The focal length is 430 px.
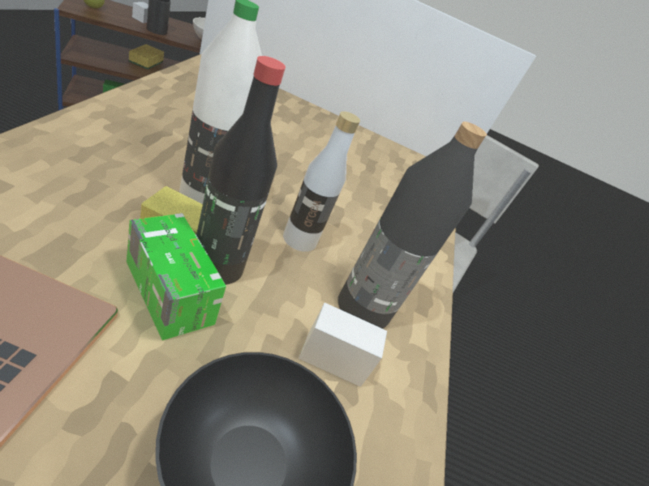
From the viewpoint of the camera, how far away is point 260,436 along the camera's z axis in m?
0.46

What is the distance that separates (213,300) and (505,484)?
58.05 inches

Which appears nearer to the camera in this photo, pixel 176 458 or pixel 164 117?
pixel 176 458

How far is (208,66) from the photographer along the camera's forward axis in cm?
55.8

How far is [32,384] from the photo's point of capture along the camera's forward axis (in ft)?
1.35

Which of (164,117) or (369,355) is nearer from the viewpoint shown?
(369,355)

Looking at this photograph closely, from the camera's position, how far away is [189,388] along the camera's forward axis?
42.4cm

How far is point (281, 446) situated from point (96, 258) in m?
0.34

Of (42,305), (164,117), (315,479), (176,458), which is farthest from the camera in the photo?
(164,117)

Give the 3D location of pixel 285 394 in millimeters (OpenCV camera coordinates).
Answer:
(-43, 169, 480)

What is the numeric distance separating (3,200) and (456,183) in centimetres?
58.7

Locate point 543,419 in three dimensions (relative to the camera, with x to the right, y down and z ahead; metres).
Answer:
(0.904, 0.733, 1.784)

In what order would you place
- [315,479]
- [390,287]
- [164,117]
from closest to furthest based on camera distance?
[315,479] < [390,287] < [164,117]

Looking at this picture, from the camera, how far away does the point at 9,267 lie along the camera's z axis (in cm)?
49.5

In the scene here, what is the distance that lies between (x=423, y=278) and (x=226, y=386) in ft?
1.40

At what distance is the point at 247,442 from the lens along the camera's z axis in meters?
0.45

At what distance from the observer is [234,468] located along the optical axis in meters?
0.43

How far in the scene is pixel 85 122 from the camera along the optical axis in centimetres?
77.0

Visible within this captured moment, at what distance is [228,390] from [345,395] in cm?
15.1

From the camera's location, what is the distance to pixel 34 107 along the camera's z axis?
2.18 meters

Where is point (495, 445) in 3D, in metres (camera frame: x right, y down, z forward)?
(0.636, 0.757, 1.608)

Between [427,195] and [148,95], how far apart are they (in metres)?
0.70

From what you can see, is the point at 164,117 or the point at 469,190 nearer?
the point at 469,190
